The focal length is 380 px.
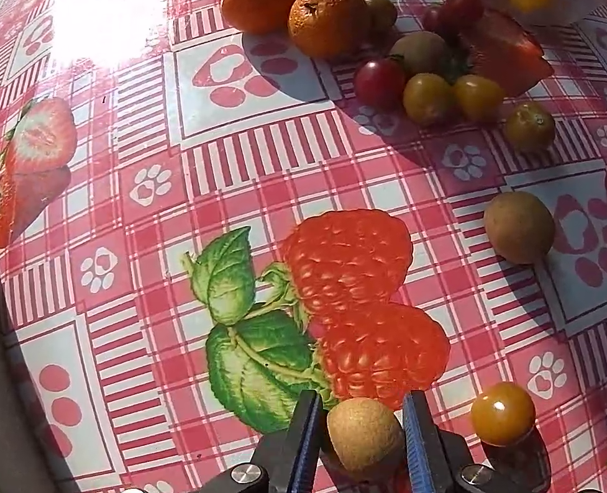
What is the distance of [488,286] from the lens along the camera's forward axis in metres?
0.129

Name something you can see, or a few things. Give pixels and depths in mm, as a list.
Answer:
- brown fruit (365, 434): 95 mm

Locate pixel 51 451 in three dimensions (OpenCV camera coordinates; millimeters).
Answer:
(-109, 77, 117)

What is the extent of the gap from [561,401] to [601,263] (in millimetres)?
64

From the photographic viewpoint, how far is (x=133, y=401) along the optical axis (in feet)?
0.403

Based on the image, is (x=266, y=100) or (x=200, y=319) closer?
(x=200, y=319)

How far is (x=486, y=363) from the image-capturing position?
12.1 cm

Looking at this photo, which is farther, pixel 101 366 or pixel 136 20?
pixel 136 20

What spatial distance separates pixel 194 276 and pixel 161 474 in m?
0.073

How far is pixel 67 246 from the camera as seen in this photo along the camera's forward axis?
0.143 metres

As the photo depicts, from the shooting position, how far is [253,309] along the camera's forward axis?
0.130 metres

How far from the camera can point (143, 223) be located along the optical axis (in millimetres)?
143

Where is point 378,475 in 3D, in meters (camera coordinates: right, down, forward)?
(0.020, 0.067, 0.096)

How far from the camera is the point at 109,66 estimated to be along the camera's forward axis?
17.2 cm

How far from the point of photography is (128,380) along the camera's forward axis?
12.5 centimetres

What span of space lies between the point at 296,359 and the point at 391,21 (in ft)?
0.512

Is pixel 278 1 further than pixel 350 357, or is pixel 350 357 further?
pixel 278 1

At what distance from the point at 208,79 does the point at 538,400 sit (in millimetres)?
194
